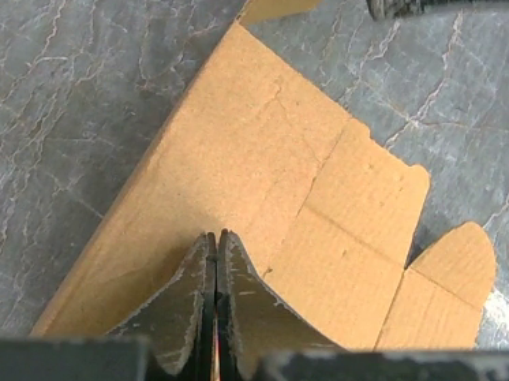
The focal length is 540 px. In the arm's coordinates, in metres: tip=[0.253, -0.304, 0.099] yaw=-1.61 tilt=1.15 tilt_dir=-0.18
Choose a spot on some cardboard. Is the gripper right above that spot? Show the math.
Cardboard: pixel (257, 156)
Where the gripper would land: (157, 275)
Gap right in the picture ≈ 0.013 m
Gap up in the picture ≈ 0.028 m
Picture right, in the arm's axes = (cos(yaw), sin(yaw)) = (cos(-1.61), sin(-1.61)) = (-0.039, -0.999)
Picture up, in the arm's axes = (-sin(yaw), cos(yaw)) = (0.999, -0.039)
Move = gap right × picture right + gap up × picture up = 0.013 × (-0.039, -0.999) + 0.028 × (0.999, -0.039) = (0.027, -0.014) m
Target = tip + move = (0.253, -0.304) + (0.027, -0.014) = (0.280, -0.318) m
Length of the move = √(0.027² + (-0.014)²) = 0.030 m
Lined up (within 0.02 m)? 0.030 ≥ 0.02, so no
